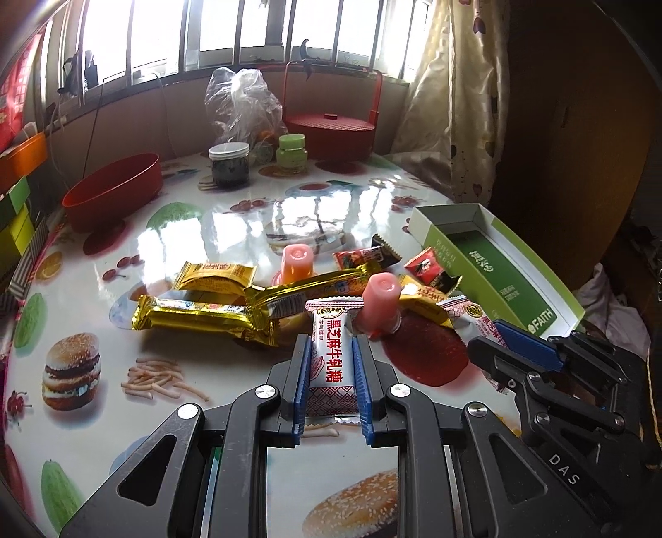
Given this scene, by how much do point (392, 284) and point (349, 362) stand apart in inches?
3.97

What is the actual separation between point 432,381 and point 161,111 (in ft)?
2.35

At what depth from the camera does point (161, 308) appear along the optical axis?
0.17 metres

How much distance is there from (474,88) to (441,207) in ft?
1.95

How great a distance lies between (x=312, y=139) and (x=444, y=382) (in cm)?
48.2

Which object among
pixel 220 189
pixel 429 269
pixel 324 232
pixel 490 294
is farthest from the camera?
pixel 220 189

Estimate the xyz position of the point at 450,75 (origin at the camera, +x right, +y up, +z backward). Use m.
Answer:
(0.371, 0.619, -0.524)

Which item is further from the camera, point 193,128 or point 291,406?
point 193,128

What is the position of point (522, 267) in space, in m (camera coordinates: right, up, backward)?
(0.280, 0.015, -0.290)

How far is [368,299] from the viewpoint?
196mm

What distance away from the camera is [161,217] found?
0.980 ft

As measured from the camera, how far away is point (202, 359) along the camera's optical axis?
173 mm

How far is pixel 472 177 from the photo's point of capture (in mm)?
653

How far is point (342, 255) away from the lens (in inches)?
10.18

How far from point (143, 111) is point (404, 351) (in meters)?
0.70

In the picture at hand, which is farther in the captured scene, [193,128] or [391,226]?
[193,128]

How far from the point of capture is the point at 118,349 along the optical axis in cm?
16.1

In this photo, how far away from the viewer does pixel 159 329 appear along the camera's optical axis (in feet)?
0.60

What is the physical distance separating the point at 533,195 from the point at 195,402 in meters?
1.10

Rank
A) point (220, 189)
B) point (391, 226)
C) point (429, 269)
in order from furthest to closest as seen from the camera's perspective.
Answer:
point (220, 189)
point (391, 226)
point (429, 269)

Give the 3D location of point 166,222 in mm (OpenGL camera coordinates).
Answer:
(-223, 76, -292)

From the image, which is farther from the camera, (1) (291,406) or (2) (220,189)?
(2) (220,189)

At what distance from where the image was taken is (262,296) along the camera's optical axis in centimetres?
18.8
